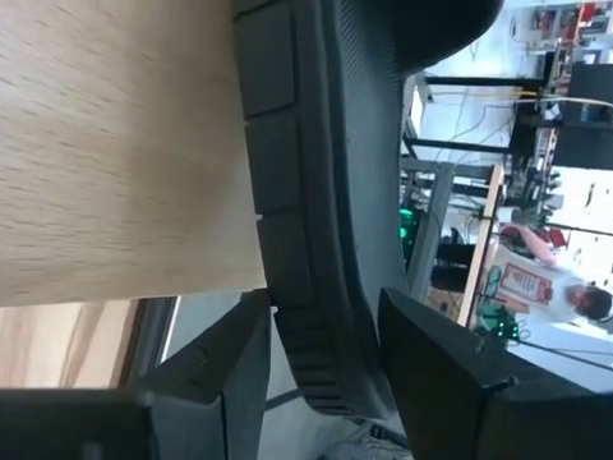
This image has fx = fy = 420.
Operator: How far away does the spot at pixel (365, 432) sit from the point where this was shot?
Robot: 3.5 metres
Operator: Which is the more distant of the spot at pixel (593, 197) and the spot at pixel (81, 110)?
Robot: the spot at pixel (593, 197)
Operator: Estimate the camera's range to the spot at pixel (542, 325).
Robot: 3.0 metres
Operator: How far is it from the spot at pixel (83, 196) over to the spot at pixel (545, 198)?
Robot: 3.3 metres
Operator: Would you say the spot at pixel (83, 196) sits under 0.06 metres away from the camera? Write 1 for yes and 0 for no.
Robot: 0
